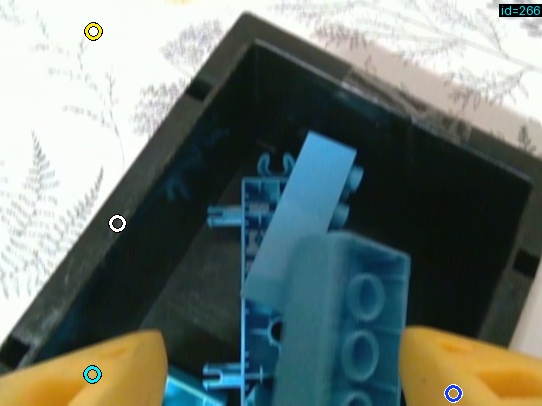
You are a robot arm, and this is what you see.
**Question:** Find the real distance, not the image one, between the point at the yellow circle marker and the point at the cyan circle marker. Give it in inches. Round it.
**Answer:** 8 in

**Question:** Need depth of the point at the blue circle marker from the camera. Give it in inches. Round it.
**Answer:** 3 in

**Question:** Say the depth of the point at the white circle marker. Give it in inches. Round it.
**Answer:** 5 in

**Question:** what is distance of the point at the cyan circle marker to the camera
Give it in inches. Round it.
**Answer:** 3 in

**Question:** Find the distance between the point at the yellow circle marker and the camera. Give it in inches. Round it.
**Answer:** 9 in

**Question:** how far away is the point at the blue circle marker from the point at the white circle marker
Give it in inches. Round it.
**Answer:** 4 in

